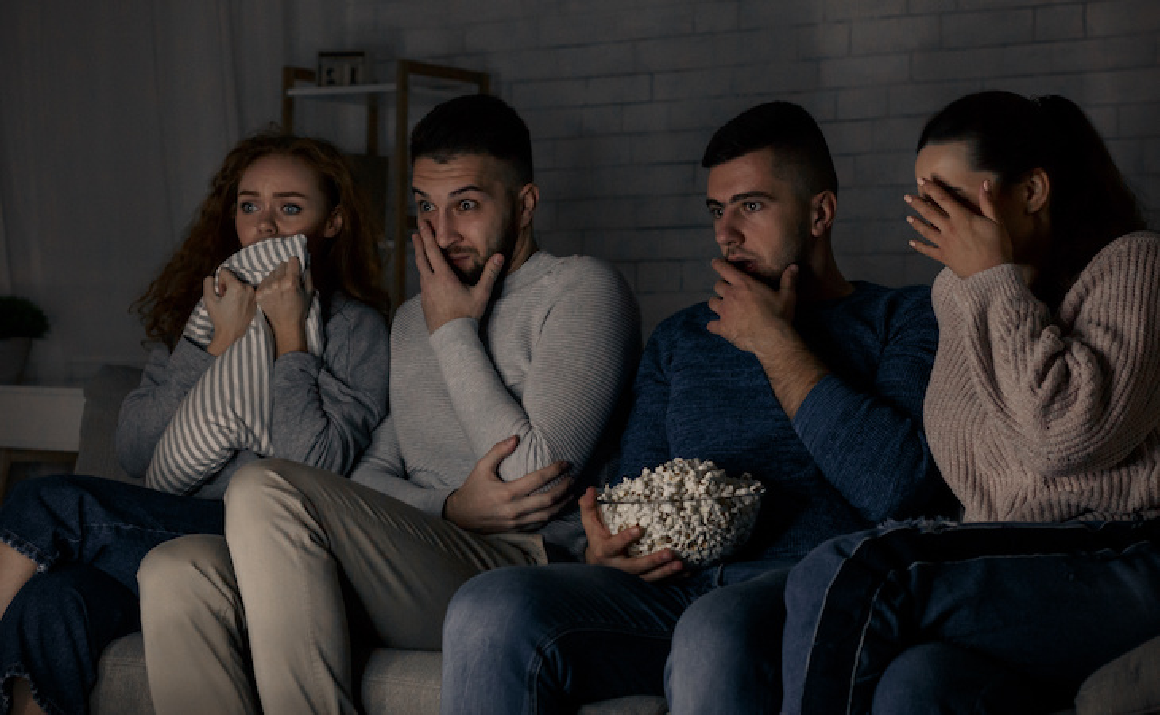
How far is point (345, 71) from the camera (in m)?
4.363
